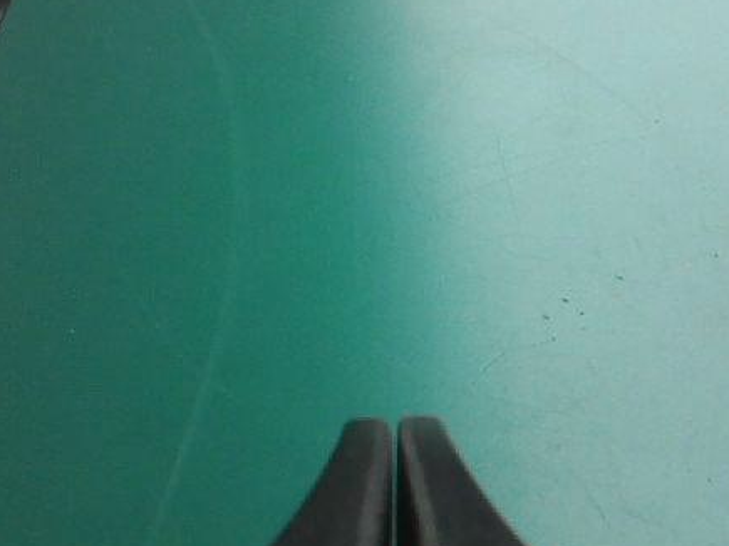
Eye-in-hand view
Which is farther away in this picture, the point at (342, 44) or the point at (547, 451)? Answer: The point at (342, 44).
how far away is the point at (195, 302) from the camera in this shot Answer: Roughly 43.5cm.
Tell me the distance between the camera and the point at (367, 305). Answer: Roughly 41.6cm.
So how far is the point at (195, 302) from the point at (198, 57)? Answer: Roughly 21.2cm.
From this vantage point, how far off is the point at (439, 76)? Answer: Roughly 52.0cm.
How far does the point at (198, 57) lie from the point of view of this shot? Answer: Roughly 56.8cm.
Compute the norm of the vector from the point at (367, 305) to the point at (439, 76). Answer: Roughly 18.1cm.
